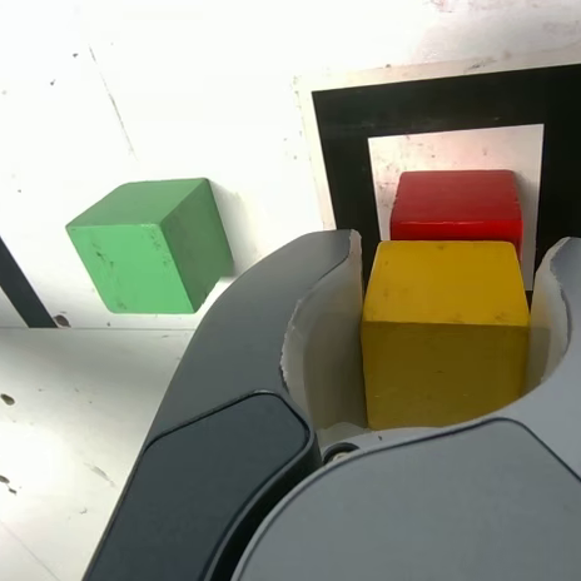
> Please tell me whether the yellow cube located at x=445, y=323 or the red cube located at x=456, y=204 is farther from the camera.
The red cube
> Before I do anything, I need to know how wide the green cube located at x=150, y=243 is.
0.053 m
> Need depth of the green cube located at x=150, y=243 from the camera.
0.173 m
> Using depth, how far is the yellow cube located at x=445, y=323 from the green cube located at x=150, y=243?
0.114 m
